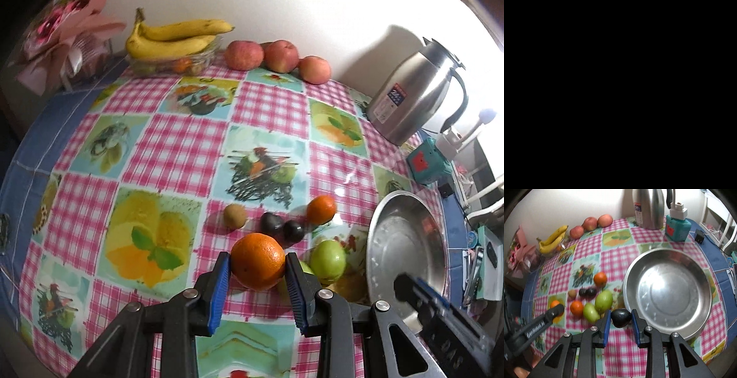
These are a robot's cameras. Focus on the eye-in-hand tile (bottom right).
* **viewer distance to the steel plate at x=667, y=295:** 8 in
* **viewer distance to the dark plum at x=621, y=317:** 4 in
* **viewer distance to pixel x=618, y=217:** 14 in
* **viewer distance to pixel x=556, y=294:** 11 in
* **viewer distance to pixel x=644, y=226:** 12 in
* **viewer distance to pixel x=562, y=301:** 10 in
